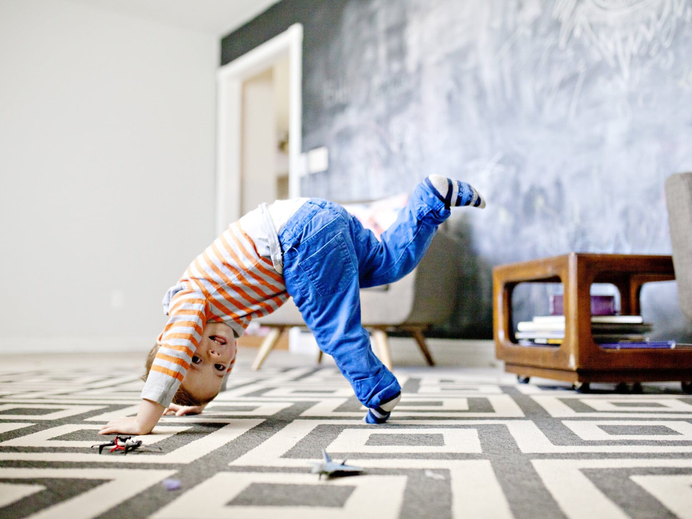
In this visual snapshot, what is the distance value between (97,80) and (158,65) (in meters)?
0.47

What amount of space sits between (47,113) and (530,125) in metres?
3.11

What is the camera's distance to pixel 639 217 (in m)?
1.98

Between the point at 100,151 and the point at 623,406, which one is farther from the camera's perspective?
the point at 100,151

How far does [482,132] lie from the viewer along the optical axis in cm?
254

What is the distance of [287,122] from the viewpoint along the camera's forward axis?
16.9 ft

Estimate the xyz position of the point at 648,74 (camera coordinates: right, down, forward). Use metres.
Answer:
(1.02, -0.62, 1.98)

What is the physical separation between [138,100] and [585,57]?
3128 millimetres

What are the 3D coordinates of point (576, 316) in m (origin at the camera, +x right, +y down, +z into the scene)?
(0.59, 0.15, 1.51)

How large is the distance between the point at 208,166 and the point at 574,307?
3.46m

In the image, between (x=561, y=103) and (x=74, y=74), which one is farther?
(x=74, y=74)

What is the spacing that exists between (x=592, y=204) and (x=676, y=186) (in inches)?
26.0

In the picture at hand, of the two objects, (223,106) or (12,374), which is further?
(223,106)

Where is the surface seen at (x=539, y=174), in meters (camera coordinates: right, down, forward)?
(0.76, -0.34, 2.30)

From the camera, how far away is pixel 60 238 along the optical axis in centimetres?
382

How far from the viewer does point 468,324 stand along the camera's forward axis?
102 inches

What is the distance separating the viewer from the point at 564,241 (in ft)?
7.23

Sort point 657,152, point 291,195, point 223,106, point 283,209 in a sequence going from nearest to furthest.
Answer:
point 283,209 < point 657,152 < point 291,195 < point 223,106

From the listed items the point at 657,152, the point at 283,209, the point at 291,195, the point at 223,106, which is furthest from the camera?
the point at 223,106

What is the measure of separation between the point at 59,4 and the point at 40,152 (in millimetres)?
1040

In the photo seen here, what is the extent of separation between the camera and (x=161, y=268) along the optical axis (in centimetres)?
420

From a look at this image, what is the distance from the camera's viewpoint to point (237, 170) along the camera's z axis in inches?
176

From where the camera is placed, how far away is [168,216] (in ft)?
14.0
